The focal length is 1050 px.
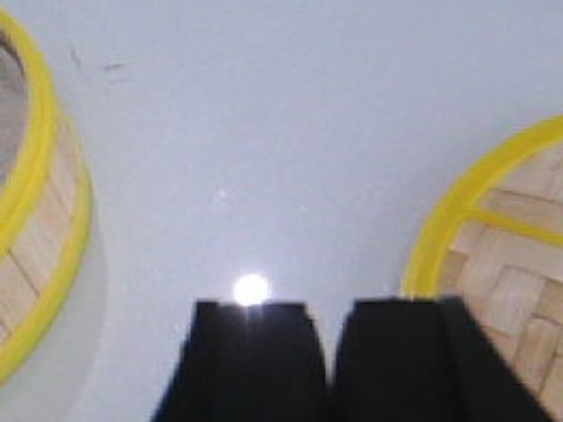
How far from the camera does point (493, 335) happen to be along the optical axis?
1.259ft

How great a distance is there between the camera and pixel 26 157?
16.06 inches

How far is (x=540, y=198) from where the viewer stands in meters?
0.414

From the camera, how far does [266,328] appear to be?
0.112 m

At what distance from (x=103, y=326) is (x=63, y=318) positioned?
0.061ft

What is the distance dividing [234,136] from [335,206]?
0.208 feet

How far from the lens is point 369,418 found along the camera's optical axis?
0.099 metres

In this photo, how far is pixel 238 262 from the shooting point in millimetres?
448

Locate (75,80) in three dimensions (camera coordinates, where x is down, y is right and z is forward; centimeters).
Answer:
(-6.5, -10.2, 52.3)

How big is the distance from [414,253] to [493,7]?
16.1 cm

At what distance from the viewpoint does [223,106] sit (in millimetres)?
500

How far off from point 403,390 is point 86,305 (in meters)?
0.356

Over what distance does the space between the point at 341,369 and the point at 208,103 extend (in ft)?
1.319

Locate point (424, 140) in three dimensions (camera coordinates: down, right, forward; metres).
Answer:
(-0.032, 0.065, 0.473)

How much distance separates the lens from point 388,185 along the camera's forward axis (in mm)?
462

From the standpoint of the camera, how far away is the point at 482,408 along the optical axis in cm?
9.6

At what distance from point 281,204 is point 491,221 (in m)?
0.096

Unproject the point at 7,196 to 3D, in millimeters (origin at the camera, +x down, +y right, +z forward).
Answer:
(-6, -102, 398)
